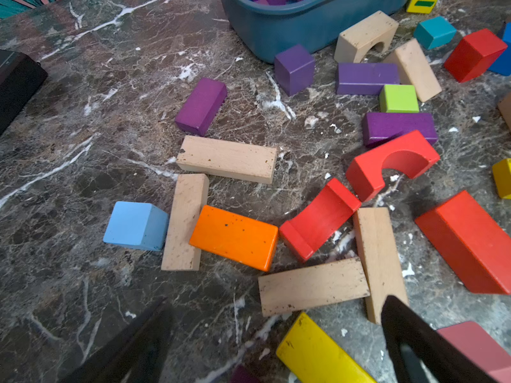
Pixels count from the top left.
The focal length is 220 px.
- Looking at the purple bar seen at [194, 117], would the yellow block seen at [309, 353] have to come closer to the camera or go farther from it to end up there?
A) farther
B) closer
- A
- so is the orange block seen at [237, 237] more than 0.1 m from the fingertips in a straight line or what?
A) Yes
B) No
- B
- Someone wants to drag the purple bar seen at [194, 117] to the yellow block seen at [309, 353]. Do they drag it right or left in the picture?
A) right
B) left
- A
